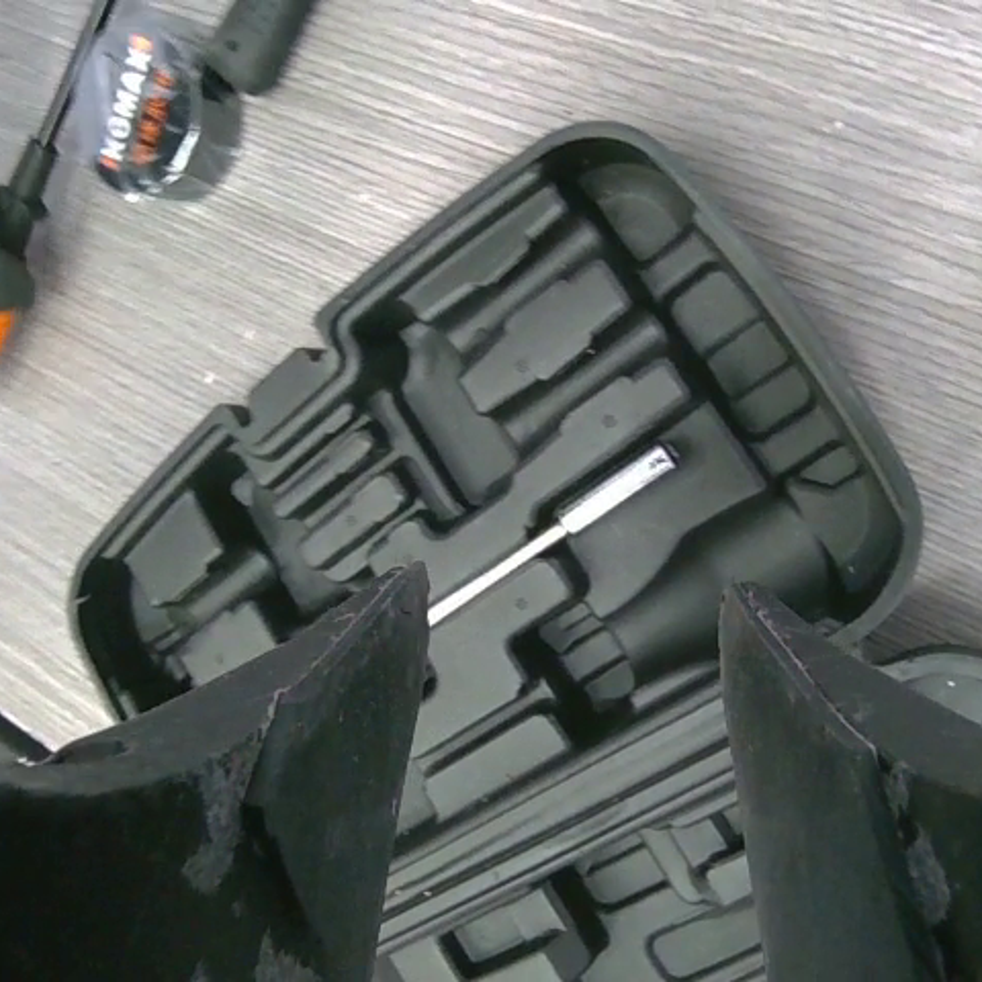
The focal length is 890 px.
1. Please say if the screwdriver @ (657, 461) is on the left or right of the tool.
right
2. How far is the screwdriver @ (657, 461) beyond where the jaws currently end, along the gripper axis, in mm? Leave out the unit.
66
